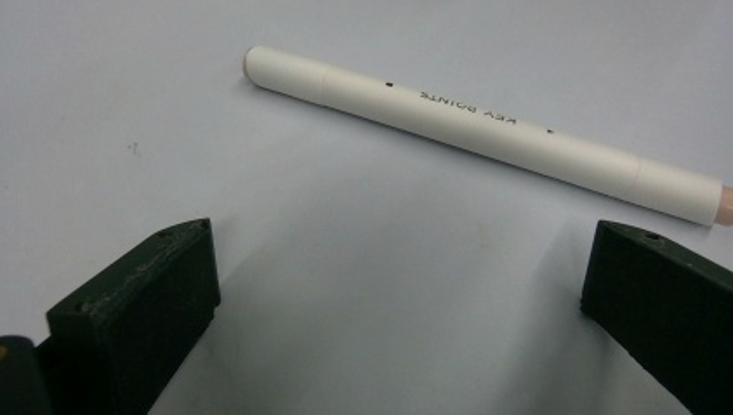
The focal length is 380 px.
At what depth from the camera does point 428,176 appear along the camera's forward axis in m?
0.115

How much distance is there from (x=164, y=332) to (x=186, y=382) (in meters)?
0.033

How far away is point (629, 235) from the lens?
2.93 inches

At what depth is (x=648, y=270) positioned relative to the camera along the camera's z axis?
2.74 inches

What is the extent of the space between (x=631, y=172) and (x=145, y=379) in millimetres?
123

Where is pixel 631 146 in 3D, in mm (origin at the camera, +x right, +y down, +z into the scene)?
(85, -19, 120)

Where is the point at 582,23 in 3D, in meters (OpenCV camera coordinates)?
(0.084, -0.072, 0.145)

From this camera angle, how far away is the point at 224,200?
0.366 feet

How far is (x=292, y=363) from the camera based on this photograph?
0.092m

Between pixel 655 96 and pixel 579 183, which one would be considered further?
pixel 655 96

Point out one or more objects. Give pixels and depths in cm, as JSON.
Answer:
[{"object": "white pen", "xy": [483, 132], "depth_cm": 11.0}]

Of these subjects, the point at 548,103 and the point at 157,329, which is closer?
the point at 157,329

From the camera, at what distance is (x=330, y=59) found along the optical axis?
136mm

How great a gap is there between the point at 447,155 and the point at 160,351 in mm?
91

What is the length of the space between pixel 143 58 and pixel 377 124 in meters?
0.090

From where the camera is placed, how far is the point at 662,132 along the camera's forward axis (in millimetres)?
122

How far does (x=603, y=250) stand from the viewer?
80mm
